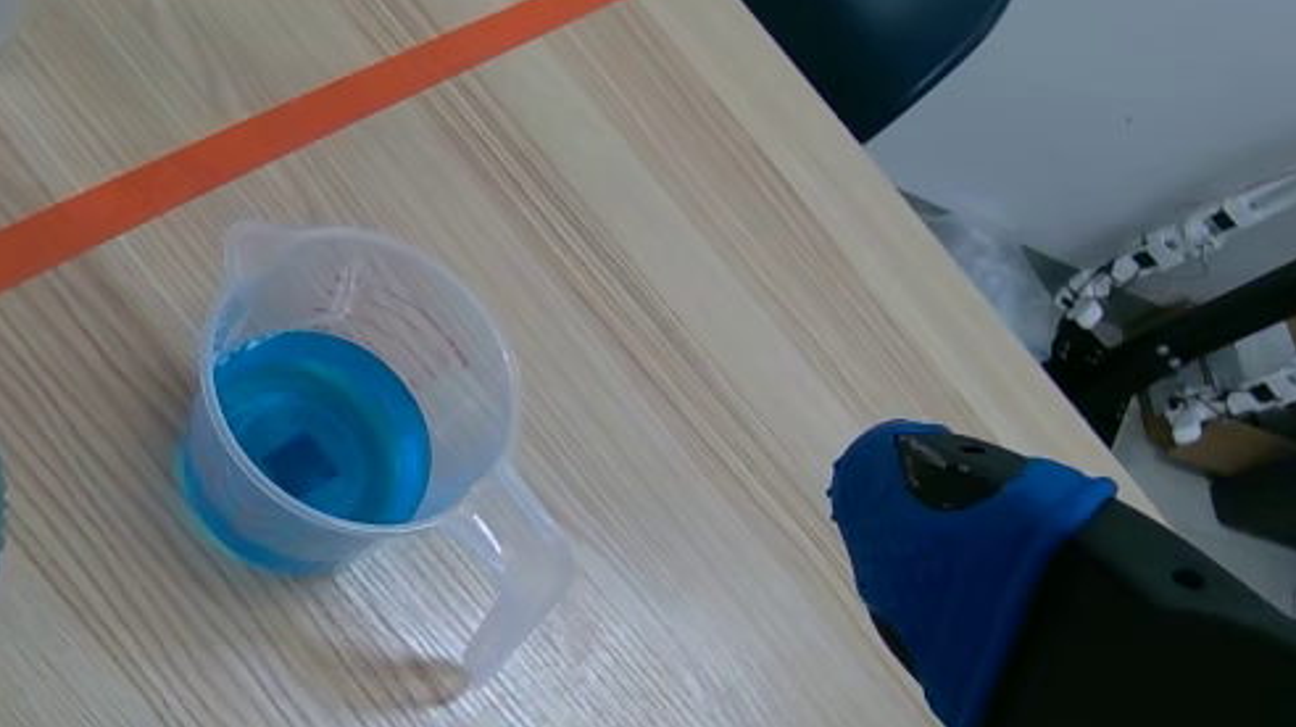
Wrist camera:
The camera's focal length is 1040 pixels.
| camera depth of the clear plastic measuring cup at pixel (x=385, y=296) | 322mm. |
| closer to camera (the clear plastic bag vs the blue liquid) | The blue liquid. |
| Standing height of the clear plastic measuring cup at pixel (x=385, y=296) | 85mm. |
